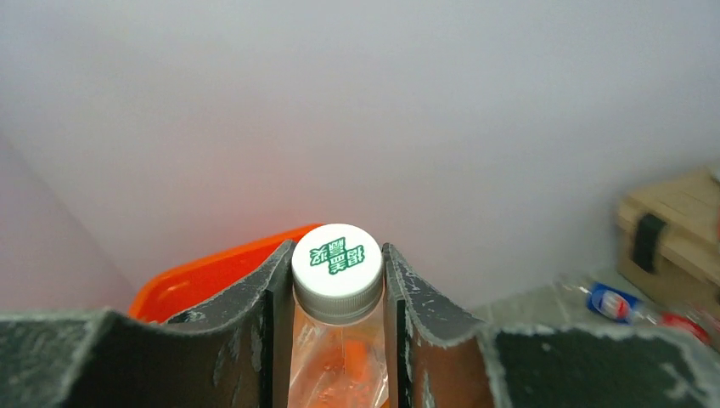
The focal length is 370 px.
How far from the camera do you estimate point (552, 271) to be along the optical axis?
2.622 ft

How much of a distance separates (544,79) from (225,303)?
63.9 cm

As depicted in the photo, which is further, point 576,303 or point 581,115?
point 576,303

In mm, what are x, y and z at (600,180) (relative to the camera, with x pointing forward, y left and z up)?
(695, -462, 49)

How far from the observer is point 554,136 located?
2.077ft

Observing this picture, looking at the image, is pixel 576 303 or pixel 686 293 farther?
pixel 576 303

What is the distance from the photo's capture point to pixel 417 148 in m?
0.611

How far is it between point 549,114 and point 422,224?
0.942 ft

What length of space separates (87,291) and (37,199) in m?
0.152

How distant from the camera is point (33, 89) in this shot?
0.486 meters

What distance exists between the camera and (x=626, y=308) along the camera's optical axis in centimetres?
66.8

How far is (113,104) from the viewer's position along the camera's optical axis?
1.674 ft

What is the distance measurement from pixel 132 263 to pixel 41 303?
0.174 meters

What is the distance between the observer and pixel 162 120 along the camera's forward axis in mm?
530

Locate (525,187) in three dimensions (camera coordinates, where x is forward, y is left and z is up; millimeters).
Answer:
(679, -310, 35)

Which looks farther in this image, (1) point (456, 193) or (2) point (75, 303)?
(1) point (456, 193)

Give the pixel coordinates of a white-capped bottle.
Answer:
(338,361)

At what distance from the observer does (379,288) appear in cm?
10.8
